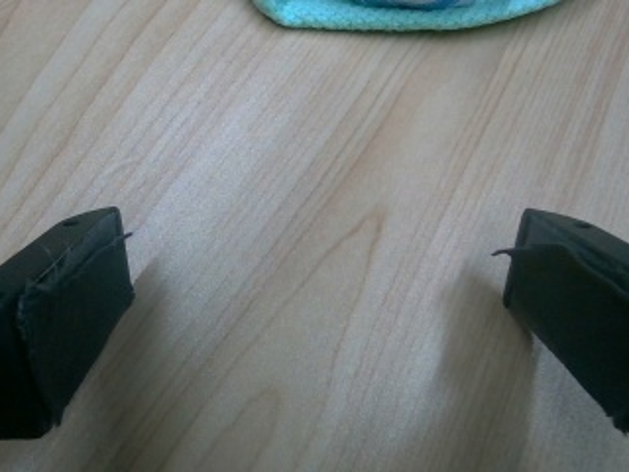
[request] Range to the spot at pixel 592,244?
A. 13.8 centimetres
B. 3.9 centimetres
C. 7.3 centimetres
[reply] C. 7.3 centimetres
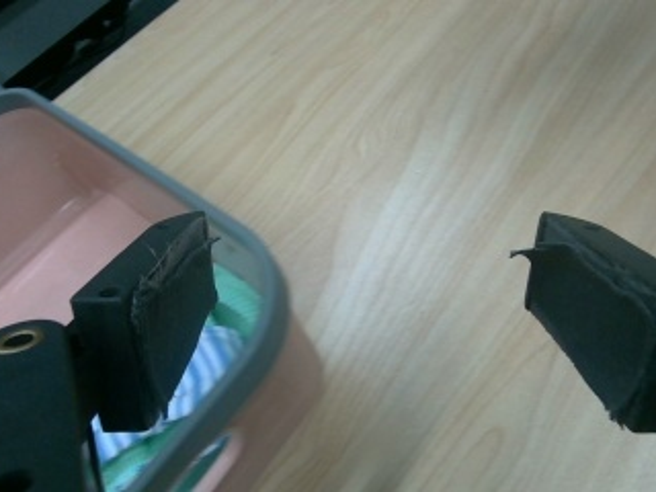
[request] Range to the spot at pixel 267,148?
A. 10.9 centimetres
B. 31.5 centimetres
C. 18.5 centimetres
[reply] B. 31.5 centimetres
